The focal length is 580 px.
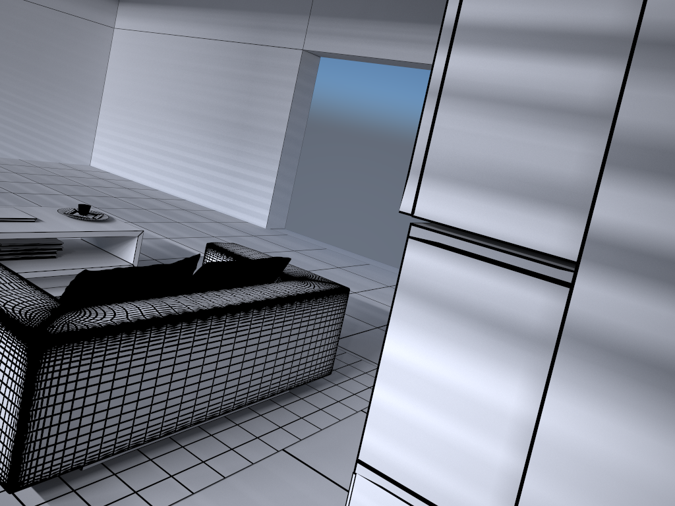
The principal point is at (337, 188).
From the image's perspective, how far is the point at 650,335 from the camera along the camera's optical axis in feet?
1.76

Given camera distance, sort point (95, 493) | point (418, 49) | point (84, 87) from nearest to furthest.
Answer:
point (95, 493) → point (418, 49) → point (84, 87)

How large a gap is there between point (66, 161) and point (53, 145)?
33cm

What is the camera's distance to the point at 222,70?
25.4ft

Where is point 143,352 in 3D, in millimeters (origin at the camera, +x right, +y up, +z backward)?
(-661, -558, -1979)

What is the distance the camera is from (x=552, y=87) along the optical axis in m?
0.78

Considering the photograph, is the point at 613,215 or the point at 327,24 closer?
the point at 613,215

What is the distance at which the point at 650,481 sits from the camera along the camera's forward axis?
533 mm

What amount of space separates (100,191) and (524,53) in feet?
23.8

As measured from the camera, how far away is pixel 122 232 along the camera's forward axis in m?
3.84

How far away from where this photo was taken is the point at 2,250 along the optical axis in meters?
3.46

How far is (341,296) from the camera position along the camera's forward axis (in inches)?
116

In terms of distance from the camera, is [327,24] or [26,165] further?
[26,165]

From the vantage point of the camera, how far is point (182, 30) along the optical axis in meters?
8.24

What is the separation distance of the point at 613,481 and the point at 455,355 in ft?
1.00

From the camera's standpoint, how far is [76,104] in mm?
8949

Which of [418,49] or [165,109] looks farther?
[165,109]

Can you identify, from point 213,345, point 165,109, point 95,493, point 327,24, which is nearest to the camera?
point 95,493

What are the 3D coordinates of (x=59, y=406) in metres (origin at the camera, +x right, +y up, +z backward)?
(-0.84, -0.66, -1.76)

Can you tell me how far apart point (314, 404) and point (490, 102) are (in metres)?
2.33

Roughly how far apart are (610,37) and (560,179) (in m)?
0.19

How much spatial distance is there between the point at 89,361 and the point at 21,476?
36 centimetres

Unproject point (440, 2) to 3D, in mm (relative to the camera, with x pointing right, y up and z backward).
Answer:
(1060, 1914, -5971)
